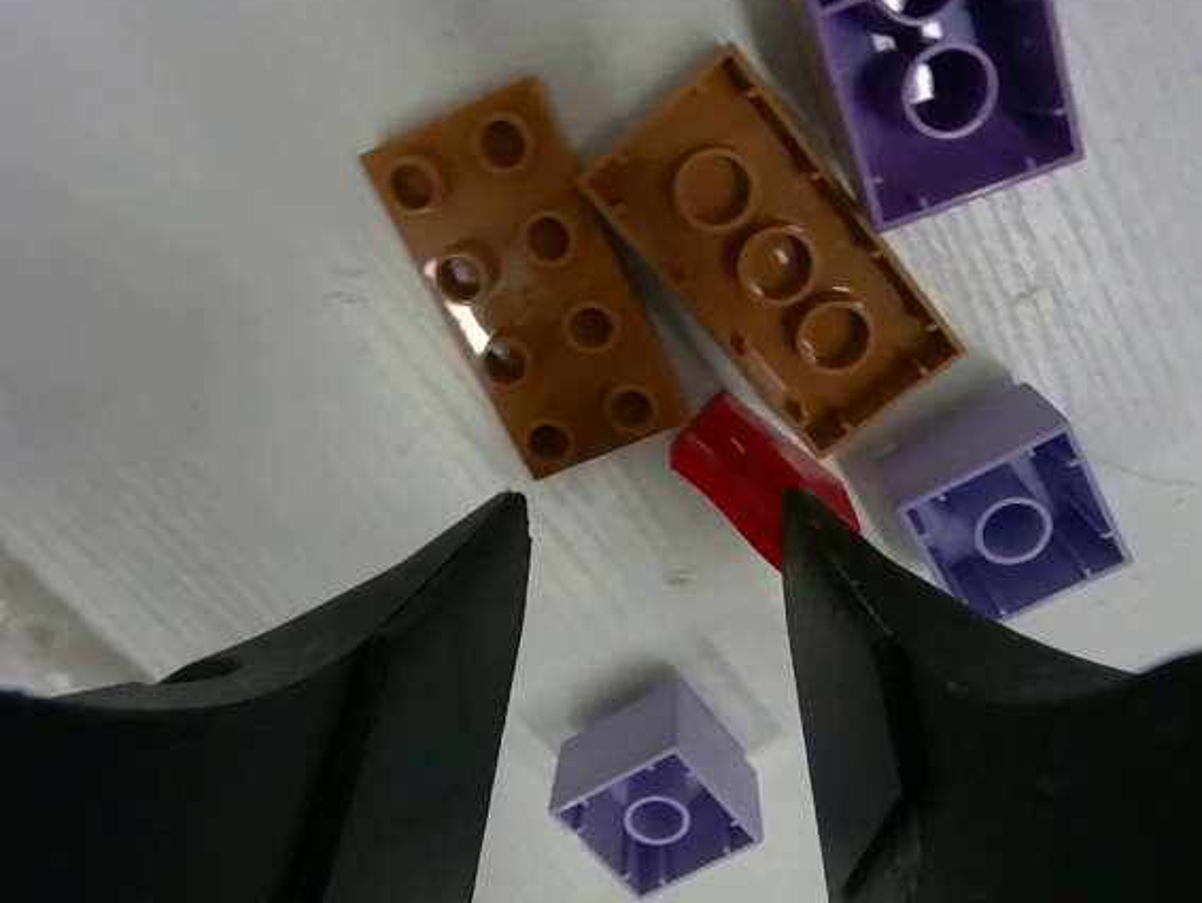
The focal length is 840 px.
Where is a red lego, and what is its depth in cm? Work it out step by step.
Position in the image: (754, 485)
Opposite edges: (730, 519), (797, 451)
Apparent size = √((797 − 730)² + (519 − 451)²) = 95 px
Real size ≈ 1.7 cm
Distance from the camera = focal length × real size ÷ apparent size = 840 × 1.7 ÷ 95 = 15.0 cm
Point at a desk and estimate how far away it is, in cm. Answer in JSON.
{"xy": [215, 56], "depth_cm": 13.5}
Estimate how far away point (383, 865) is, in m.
0.076
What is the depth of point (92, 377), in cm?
15.6
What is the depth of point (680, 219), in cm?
13.5
